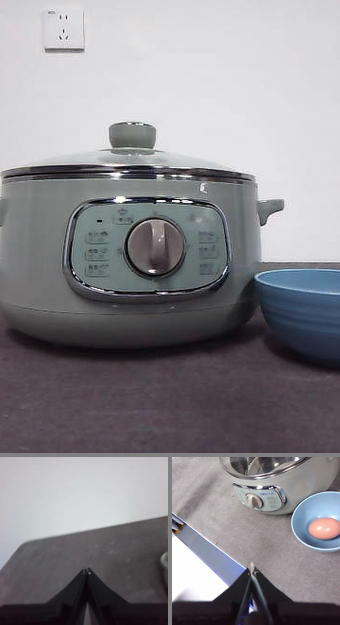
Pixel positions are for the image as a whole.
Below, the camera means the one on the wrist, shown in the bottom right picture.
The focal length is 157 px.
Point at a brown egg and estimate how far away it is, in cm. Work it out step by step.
Location: (325, 528)
Endpoints: (325, 517), (325, 539)
Apparent size = 539 - 517 = 22 px
True size ≈ 4.1 cm
Depth = focal length × true size / apparent size = 157 × 4.1 / 22 = 29.3 cm
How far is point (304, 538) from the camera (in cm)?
31.8
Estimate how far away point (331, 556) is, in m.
0.305
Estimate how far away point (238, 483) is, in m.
0.317
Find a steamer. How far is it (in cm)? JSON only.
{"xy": [312, 482], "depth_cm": 29.3}
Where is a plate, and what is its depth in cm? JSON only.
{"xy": [302, 528], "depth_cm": 32.7}
